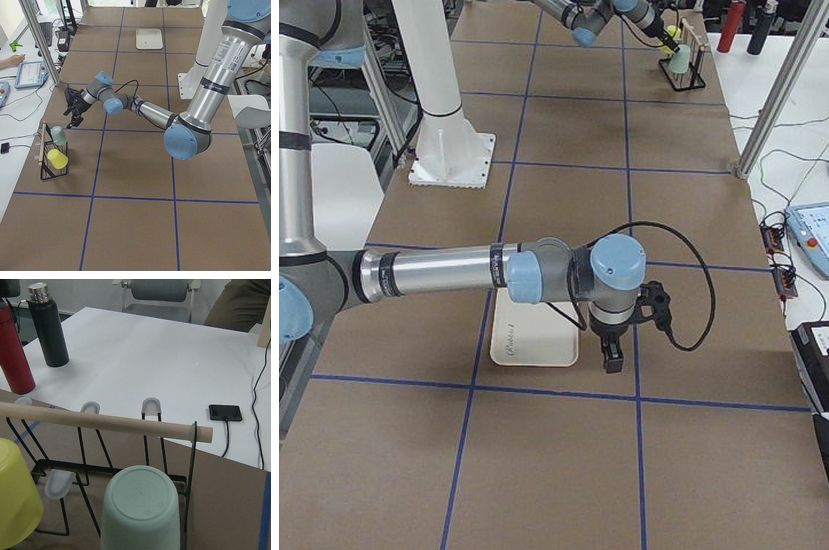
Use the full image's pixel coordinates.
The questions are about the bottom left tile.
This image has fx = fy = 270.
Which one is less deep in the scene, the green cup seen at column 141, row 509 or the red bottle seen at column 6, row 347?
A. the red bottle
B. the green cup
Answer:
B. the green cup
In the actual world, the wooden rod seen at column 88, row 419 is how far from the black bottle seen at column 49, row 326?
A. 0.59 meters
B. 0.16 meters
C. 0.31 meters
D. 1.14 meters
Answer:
A. 0.59 meters
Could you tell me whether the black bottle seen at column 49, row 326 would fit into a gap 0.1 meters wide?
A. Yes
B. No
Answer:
A. Yes
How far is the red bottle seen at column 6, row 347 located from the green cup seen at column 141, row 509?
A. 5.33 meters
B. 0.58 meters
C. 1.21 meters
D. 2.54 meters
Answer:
B. 0.58 meters
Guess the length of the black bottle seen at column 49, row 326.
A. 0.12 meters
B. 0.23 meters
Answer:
B. 0.23 meters
